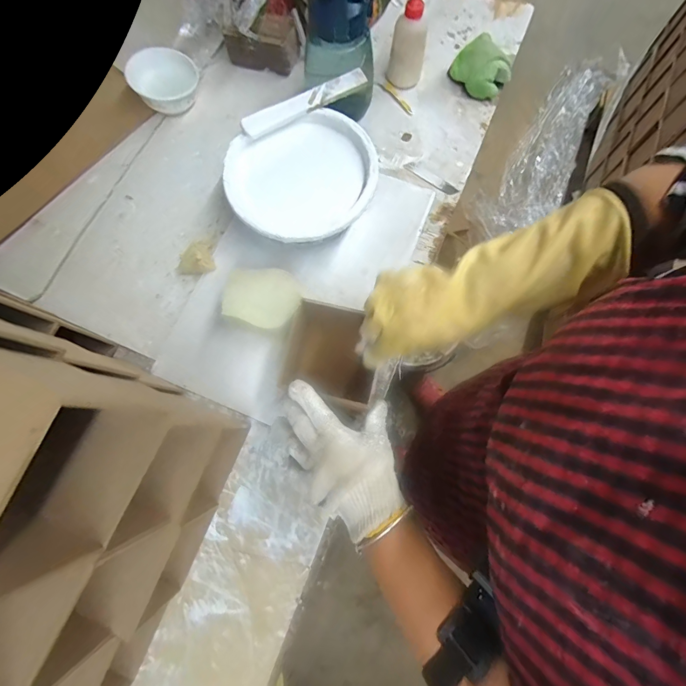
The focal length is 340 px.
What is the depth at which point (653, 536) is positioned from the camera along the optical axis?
5.71 inches

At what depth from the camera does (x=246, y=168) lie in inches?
19.64

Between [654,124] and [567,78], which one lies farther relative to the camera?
[567,78]

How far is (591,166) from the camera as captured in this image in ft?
4.039

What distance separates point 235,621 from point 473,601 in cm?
32.2

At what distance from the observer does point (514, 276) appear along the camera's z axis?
0.301 meters

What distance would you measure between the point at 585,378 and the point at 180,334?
505 mm

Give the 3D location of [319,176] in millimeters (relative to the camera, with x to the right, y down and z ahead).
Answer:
(-36, -253, 522)

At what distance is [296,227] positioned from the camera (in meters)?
0.482

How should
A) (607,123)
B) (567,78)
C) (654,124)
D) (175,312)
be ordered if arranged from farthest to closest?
1. (567,78)
2. (607,123)
3. (654,124)
4. (175,312)

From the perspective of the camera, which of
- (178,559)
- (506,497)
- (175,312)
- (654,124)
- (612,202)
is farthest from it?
(654,124)

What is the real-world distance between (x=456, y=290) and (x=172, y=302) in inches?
17.45

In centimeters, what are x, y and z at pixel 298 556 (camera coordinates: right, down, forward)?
(-5.9, 28.1, 44.9)

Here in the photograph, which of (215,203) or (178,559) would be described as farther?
(215,203)

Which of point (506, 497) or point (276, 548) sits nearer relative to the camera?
point (506, 497)

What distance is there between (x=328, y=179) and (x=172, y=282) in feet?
0.976

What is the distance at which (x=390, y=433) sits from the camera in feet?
3.734

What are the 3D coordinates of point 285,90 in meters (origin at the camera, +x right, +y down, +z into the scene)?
(-0.113, -0.498, 0.674)

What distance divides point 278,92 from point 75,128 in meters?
0.391

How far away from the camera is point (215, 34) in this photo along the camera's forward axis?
66.0cm

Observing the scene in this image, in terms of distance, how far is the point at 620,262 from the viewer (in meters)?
0.271

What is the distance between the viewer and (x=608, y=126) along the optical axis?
47.95 inches

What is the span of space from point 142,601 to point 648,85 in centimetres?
167.7
